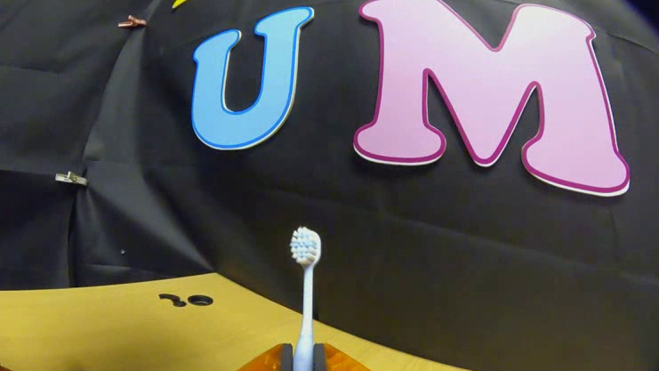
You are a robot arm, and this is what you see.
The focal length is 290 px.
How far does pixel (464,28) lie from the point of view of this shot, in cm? 28.9 centimeters.
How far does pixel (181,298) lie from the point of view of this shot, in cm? 49.0 centimeters.
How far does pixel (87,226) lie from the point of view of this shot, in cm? 61.5 centimeters.
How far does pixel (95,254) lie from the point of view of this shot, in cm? 60.9 centimeters.
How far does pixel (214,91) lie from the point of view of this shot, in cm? 51.7 centimeters.
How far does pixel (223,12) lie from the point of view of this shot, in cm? 52.1 centimeters.
